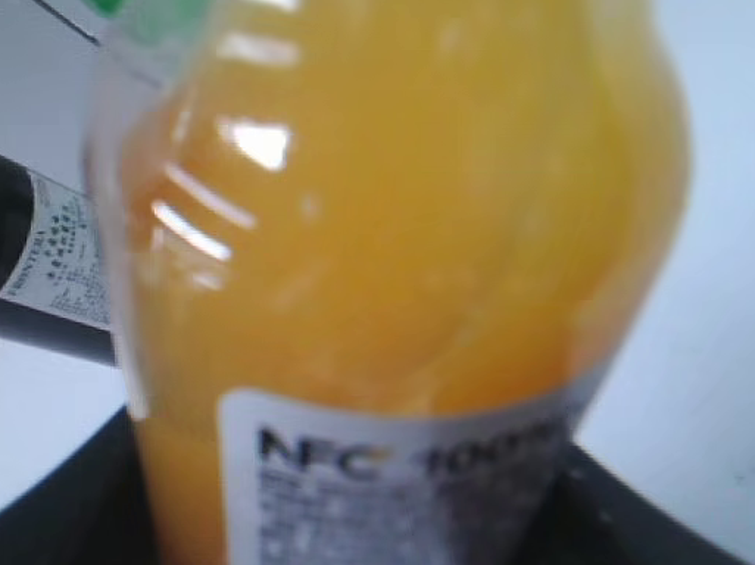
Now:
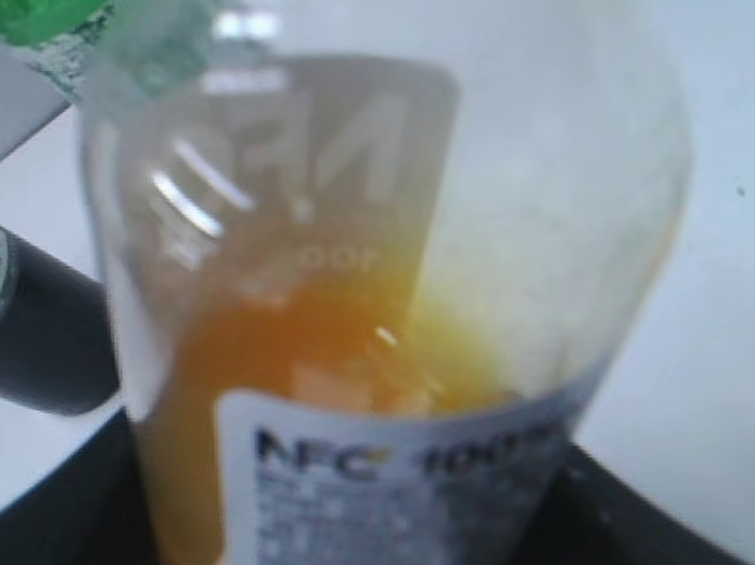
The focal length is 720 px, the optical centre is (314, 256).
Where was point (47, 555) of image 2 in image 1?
on the gripper
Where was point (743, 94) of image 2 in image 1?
out of view
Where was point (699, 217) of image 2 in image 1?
out of view
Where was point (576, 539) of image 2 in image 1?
on the gripper
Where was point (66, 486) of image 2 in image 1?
on the gripper
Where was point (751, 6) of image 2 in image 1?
out of view
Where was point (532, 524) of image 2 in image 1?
on the gripper
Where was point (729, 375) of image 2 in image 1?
out of view
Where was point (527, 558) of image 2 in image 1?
on the gripper
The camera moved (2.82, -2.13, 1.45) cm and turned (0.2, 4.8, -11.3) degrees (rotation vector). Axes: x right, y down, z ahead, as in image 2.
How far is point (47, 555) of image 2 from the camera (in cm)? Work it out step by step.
Same point in image 1: it moves with the camera, so can't triangulate
Depth by eye ≈ 7.3 cm
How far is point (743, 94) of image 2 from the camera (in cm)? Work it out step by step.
Same point in image 1: out of view, so can't triangulate
Depth by eye ≈ 25.8 cm
